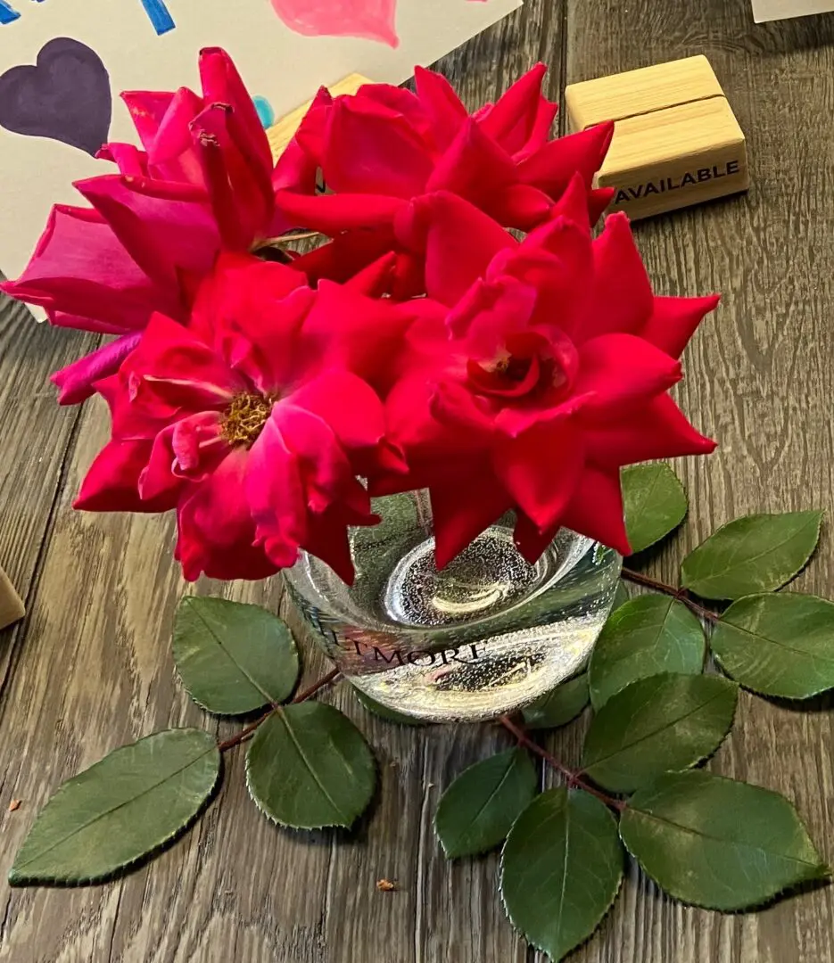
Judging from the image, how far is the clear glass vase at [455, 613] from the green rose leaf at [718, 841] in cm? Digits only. 9.4
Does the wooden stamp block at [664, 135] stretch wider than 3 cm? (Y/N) Y
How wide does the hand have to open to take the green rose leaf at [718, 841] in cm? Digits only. 3.4
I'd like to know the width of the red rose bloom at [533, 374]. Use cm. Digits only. 8.1
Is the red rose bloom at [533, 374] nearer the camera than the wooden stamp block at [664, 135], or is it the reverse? red rose bloom
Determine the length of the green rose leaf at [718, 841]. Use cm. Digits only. 5.6
